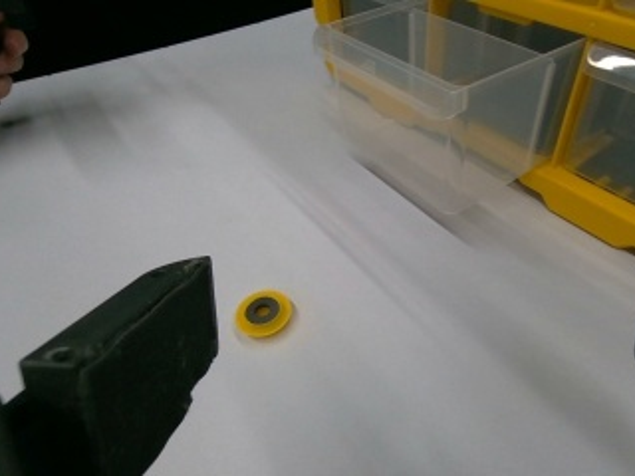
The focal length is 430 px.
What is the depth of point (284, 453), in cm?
18.2
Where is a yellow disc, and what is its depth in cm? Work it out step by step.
Pixel: (264, 310)
Opposite edges: (245, 332), (282, 295)
Span in the image = sqrt((282 - 245)^2 + (332 - 295)^2) = 52 px
True span ≈ 2.7 cm
Distance from the camera = focal length * true span / span in the image = 430 * 2.7 / 52 = 22.3 cm
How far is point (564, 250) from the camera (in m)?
0.260
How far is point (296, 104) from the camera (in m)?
0.407
